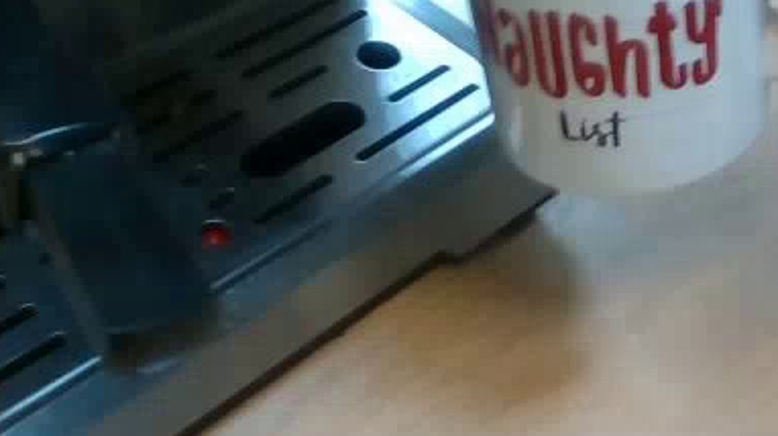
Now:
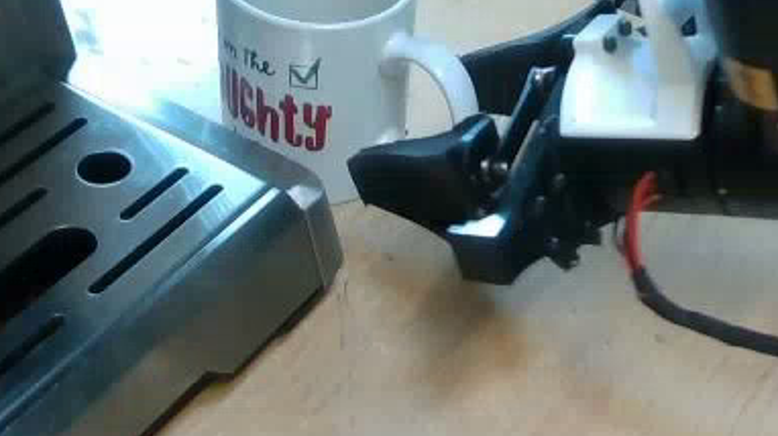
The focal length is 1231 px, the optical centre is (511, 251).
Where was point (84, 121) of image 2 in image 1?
[365, 13]
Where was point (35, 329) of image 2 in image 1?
[307, 182]
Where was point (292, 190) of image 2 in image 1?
hidden
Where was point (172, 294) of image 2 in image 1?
[425, 173]
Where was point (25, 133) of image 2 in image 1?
[313, 16]
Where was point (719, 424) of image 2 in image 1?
out of view
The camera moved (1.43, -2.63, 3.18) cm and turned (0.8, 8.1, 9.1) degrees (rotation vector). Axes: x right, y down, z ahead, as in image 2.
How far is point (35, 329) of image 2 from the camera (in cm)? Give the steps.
Same point in image 1: (307, 182)
Lens distortion: small
Corrected for the turn = (307, 182) rotated by (-0.8, -8.1, -9.1) degrees = (116, 245)
Shift in y = 245 - 329 = -84 px
Pixels from centre = 245 - 251 = -6 px
Depth = (focal length × move down - pixels from centre × move ahead) / shift = (1231 × (-2.63) - (-6) × 3.18) / (-84) = (-3237.53 - (-19.08)) / (-84) = -3218.45 / (-84) = 38.3 cm
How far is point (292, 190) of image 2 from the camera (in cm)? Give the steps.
Same point in image 1: hidden, so can't triangulate
Depth ≈ 45.5 cm
